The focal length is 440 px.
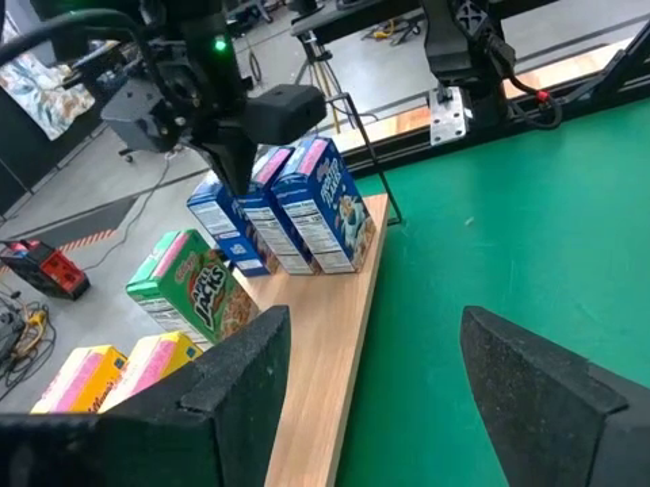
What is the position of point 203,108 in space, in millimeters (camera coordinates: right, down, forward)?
(-90, -100, 328)

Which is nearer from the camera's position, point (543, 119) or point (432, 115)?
point (543, 119)

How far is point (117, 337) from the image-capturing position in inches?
86.42

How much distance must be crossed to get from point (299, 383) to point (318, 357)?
1.10 inches

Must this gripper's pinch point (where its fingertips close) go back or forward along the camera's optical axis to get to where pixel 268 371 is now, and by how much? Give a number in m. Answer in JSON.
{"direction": "back", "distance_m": 0.025}

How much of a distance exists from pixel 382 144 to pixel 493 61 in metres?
0.209

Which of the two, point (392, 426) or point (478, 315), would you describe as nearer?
point (478, 315)

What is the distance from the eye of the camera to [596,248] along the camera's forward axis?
15.89 inches

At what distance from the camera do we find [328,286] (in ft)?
1.507

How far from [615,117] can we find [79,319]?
2.687 meters

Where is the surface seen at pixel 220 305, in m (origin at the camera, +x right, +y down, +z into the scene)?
(-0.101, 0.060, 0.426)

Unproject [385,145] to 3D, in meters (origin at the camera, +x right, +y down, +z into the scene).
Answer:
(0.094, -0.153, 0.686)

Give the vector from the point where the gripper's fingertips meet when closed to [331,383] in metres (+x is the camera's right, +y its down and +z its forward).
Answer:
(-0.008, 0.098, 0.258)

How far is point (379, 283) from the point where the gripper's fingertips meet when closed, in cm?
38.8

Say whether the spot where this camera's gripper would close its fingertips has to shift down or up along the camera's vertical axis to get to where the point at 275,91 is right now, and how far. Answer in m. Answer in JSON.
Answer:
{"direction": "up", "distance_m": 0.135}

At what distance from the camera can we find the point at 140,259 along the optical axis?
8.895 ft

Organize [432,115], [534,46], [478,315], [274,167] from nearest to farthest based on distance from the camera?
[478,315], [274,167], [432,115], [534,46]

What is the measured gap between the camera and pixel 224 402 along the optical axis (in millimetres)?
63

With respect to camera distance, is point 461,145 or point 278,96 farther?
point 461,145

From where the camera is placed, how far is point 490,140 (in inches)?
23.58

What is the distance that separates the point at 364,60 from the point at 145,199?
2095 millimetres

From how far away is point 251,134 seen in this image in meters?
0.330

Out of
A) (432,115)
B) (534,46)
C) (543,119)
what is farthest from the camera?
(534,46)

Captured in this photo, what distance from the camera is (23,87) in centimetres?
487.9

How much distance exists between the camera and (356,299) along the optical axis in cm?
42.7

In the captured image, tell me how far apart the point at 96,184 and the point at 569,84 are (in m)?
4.435

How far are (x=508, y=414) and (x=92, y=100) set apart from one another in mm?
6532
